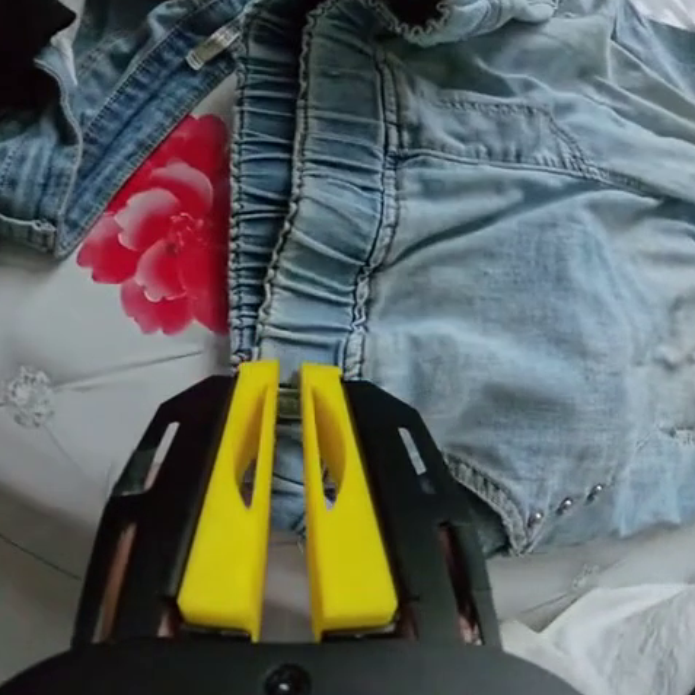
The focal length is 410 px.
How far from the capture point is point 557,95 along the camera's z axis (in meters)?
0.221

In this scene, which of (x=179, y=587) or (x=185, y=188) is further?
(x=185, y=188)

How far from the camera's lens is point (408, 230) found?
19.1 cm

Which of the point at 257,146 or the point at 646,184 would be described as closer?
the point at 257,146

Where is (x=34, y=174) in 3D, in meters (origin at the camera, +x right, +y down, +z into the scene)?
(-0.145, -0.085, 0.148)

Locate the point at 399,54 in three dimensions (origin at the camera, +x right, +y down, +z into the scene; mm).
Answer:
(35, -170, 206)

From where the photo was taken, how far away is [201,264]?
0.644 feet

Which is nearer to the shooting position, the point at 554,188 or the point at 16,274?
the point at 16,274

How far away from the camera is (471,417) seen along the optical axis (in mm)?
179

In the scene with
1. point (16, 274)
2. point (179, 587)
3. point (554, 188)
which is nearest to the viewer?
point (179, 587)

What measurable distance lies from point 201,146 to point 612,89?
293mm

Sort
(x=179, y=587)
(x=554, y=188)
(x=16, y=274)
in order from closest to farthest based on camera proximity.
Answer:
(x=179, y=587) → (x=16, y=274) → (x=554, y=188)

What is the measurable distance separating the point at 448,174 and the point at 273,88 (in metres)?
0.100

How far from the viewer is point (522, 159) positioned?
0.210 metres

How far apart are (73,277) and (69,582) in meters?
1.105

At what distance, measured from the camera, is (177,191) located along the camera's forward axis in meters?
0.197

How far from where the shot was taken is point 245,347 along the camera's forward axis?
0.178 m

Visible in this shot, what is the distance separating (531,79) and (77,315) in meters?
0.297

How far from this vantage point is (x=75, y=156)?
0.514 feet

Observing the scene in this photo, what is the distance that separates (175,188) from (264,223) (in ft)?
0.191

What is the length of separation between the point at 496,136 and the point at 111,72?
21.9 centimetres

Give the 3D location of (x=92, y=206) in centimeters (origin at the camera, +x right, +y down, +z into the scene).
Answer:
(-13.0, -7.6, 18.1)

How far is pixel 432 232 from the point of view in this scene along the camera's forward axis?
19.5 cm
